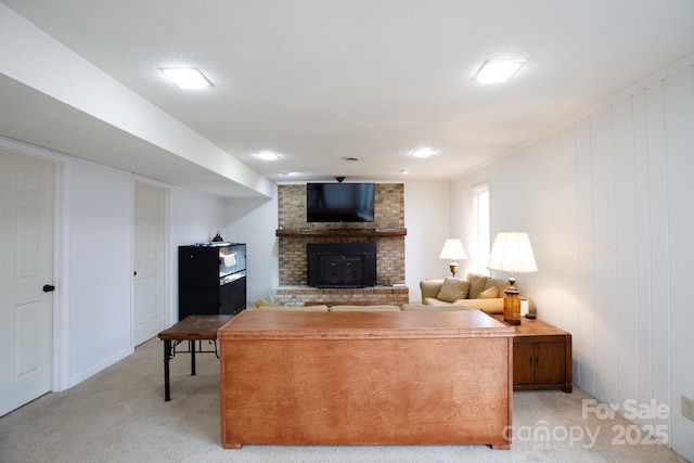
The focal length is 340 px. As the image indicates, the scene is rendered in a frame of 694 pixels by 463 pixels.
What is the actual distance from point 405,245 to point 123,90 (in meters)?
5.16

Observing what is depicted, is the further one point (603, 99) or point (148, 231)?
point (148, 231)

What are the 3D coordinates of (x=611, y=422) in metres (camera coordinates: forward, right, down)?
(2.41, 1.86, 1.35)

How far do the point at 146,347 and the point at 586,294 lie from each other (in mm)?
4681

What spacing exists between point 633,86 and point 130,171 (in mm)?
4682

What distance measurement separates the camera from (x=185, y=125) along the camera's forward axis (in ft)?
10.1

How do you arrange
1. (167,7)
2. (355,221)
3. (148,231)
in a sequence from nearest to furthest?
(167,7) → (148,231) → (355,221)

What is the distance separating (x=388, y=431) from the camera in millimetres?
2080

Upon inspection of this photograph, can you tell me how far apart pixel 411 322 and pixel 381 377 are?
39 cm

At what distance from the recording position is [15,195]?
267 cm

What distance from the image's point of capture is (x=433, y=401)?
2076 mm

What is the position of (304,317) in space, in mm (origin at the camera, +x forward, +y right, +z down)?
(2363, -297, 593)

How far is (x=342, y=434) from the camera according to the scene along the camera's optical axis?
6.84ft

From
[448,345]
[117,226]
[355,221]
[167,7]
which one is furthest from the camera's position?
[355,221]

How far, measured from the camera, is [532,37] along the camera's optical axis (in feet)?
5.68

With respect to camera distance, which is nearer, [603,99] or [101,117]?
[101,117]

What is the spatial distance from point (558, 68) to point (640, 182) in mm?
988

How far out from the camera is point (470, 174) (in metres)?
5.46

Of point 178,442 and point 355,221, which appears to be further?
point 355,221

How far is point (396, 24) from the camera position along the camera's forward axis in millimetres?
1619

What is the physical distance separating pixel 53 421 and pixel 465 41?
12.1 ft

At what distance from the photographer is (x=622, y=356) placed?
2453 mm

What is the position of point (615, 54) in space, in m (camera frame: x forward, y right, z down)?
(1.93, 1.52, -1.00)
